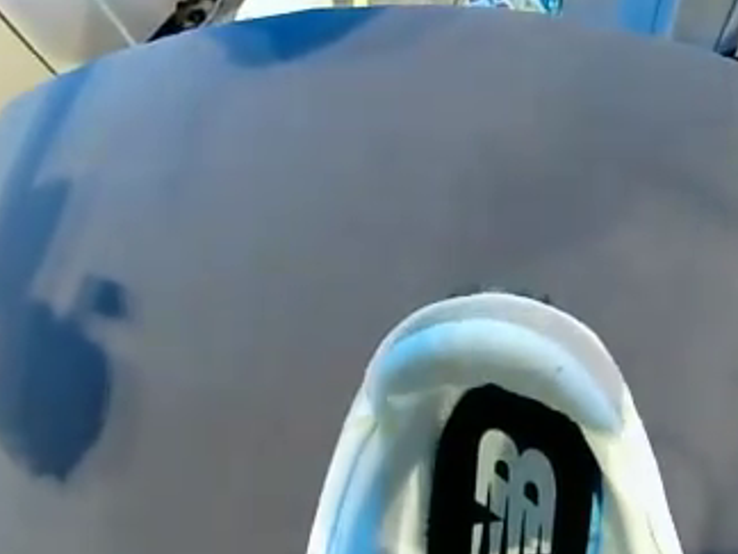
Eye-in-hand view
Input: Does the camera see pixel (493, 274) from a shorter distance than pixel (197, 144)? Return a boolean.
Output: True
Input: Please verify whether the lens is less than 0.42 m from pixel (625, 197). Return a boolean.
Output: True
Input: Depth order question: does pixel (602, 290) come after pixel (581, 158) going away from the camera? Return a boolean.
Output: False
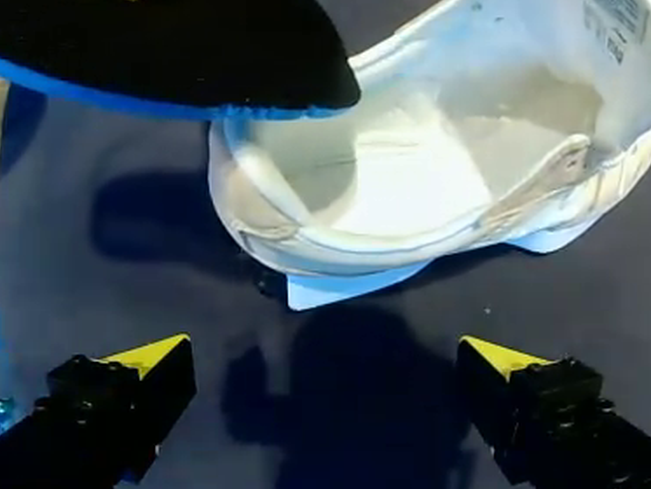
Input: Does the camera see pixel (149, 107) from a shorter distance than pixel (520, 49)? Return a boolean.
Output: True
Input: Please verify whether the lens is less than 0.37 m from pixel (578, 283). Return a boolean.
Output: True
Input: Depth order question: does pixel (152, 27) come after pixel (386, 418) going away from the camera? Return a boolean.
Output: False
